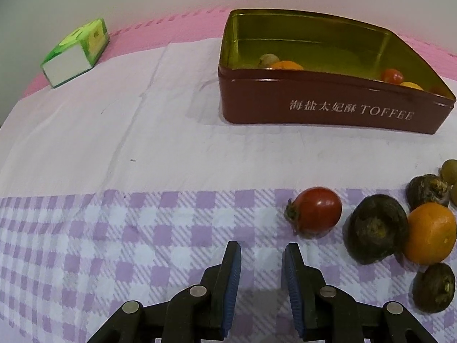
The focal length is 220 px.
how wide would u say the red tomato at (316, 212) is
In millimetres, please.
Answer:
Maybe 31 millimetres.
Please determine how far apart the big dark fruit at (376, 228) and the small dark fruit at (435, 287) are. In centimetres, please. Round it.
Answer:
They're about 6 centimetres apart.
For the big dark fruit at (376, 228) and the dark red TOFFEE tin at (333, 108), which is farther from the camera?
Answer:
The farther one is the dark red TOFFEE tin.
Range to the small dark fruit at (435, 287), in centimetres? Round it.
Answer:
10 centimetres, roughly.
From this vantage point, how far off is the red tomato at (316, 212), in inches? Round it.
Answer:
Roughly 5 inches.
